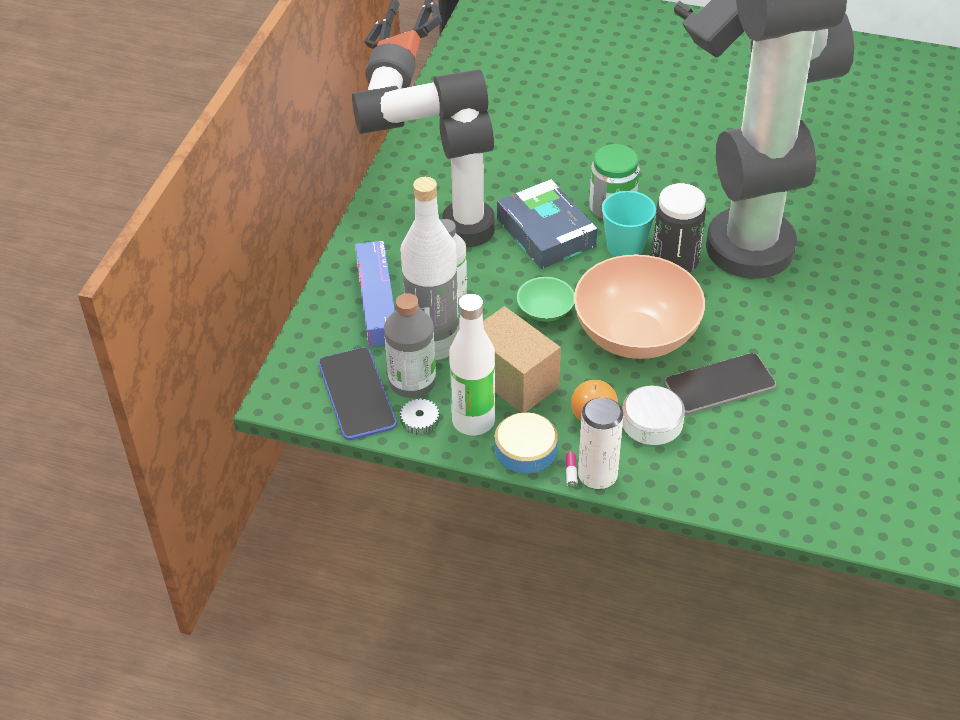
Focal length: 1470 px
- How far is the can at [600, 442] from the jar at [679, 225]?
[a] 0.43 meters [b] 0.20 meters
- [a]
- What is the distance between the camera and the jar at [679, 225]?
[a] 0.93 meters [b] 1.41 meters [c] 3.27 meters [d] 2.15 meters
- [d]
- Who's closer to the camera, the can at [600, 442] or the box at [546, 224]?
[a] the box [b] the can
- [b]
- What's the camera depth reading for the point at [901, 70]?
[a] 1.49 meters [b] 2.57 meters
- [b]
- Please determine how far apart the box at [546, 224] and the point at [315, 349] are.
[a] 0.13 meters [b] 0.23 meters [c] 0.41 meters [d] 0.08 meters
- [c]
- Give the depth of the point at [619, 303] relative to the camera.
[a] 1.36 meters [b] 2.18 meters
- [b]
